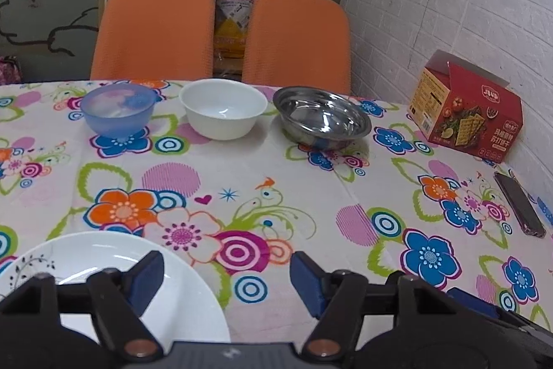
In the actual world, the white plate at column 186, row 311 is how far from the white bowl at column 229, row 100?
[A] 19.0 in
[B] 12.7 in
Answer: B
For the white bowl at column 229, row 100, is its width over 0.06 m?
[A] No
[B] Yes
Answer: B
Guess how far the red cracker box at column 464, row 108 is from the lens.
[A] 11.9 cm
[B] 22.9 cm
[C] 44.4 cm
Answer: C
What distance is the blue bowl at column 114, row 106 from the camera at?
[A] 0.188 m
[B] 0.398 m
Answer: B
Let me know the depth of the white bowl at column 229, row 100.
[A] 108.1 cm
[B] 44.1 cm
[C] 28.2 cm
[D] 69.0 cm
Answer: B
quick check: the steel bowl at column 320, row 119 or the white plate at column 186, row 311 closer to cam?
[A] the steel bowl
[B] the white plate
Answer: B
